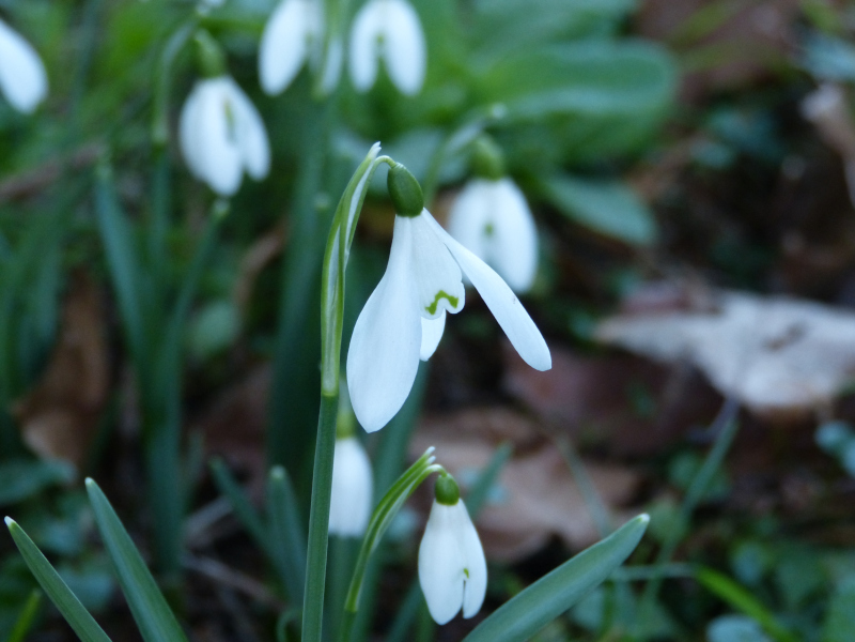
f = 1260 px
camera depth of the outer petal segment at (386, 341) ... 13 cm.
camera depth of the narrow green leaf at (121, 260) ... 20 cm.
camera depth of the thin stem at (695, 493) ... 18 cm.
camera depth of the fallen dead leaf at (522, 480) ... 24 cm.
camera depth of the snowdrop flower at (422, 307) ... 13 cm.
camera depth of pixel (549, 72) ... 28 cm.
